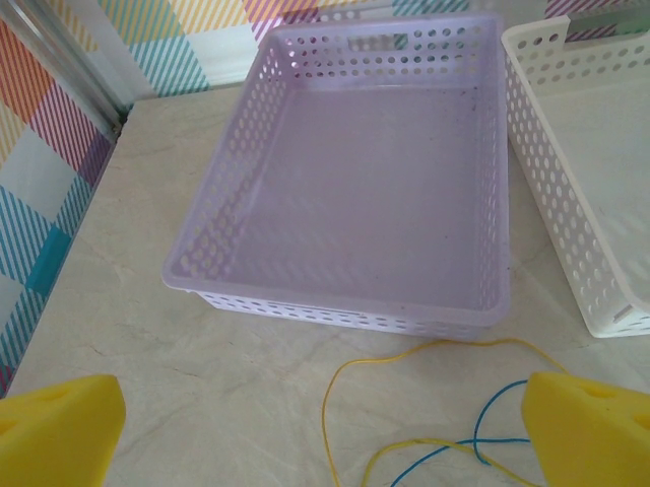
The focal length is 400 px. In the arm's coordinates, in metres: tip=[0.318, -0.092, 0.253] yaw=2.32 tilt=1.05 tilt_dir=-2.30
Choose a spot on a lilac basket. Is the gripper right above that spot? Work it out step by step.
Lilac basket: pixel (350, 203)
Going straight down, the gripper lands at: (375, 472)
Offset right in the picture ≈ -0.005 m
Offset up in the picture ≈ 0.242 m
Picture right, in the arm's axes = (cos(yaw), sin(yaw)) = (cos(2.32), sin(2.32)) = (-0.681, 0.732)
Picture up, in the arm's axes = (-sin(yaw), cos(yaw)) = (-0.732, -0.681)
Move = offset right × picture right + offset up × picture up = -0.005 × (-0.681, 0.732) + 0.242 × (-0.732, -0.681) = (-0.174, -0.168) m
Goal = tip + move = (0.318, -0.092) + (-0.174, -0.168) = (0.144, -0.260) m
Length of the move = √((-0.174)² + (-0.168)²) = 0.242 m
Lined up (within 0.02 m)? 0.242 ≥ 0.02, so no
